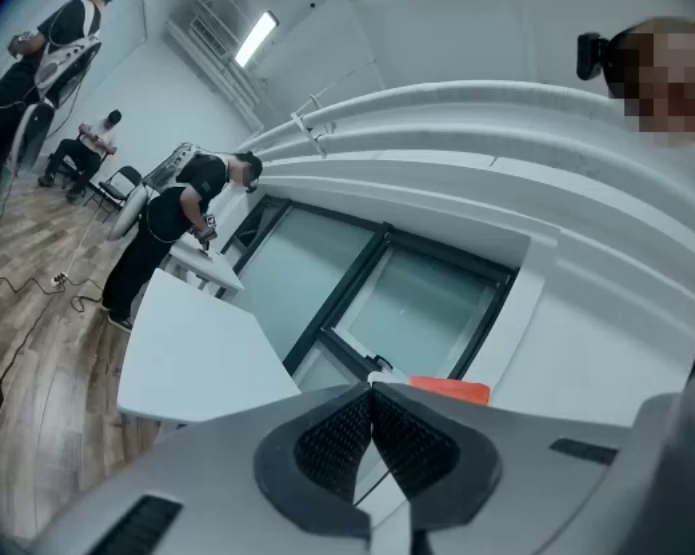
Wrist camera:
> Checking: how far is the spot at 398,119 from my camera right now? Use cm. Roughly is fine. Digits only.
134
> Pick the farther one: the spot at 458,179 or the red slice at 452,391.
spot at 458,179
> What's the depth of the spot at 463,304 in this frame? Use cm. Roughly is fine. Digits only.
98
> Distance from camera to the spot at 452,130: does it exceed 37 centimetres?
yes
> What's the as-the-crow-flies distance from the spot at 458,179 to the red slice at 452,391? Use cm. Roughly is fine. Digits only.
112
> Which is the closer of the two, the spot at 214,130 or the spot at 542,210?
spot at 542,210
